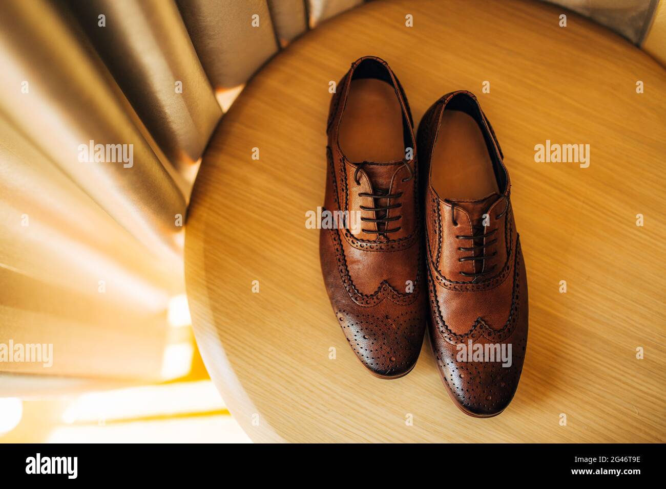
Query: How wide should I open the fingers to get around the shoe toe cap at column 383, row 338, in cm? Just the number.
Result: 8.1
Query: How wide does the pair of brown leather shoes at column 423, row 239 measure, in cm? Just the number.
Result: 17.7
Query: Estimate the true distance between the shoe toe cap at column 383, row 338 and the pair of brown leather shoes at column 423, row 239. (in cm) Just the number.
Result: 10.0
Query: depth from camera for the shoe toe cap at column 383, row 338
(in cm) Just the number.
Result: 44.4
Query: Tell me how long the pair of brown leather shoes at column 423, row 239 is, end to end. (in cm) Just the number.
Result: 33.3
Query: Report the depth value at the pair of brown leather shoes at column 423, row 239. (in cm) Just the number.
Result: 47.0
